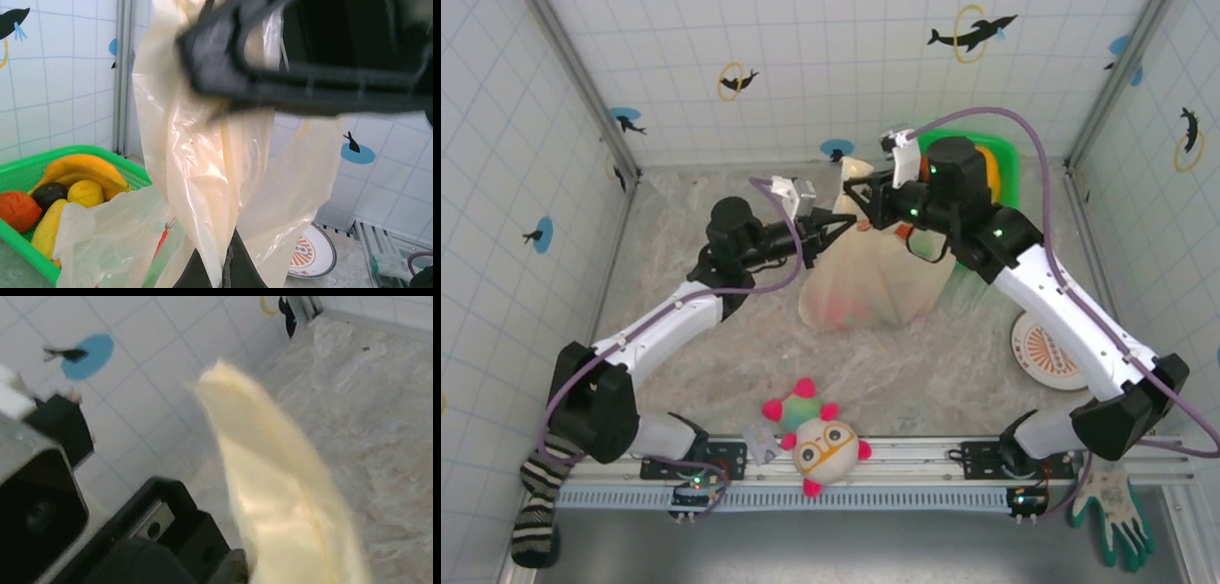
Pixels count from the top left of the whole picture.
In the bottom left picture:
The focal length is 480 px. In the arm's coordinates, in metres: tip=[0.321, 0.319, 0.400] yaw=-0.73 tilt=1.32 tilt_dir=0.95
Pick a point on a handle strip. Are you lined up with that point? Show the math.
Handle strip: at (291, 560)
Where the gripper would land if lowered straight down: (282, 572)
Error right in the image ≈ 0.009 m
Error up in the image ≈ -0.008 m (as if seen from straight overhead; perspective puts the point's pixel above the landing spot)
Image right, in the arm's axes = (cos(yaw), sin(yaw)) = (cos(-0.73), sin(-0.73)) = (0.745, -0.667)
Image up, in the arm's axes = (-sin(yaw), cos(yaw)) = (0.667, 0.745)
Move = error right × image right + error up × image up = 0.009 × (0.745, -0.667) + (-0.008) × (0.667, 0.745) = (0.001, -0.012) m
New position = tip + move = (0.321, 0.319) + (0.001, -0.012) = (0.322, 0.307) m
Distance to move = √(0.001² + (-0.012)²) = 0.012 m
Lined up (within 0.02 m)? 0.012 < 0.02, so yes
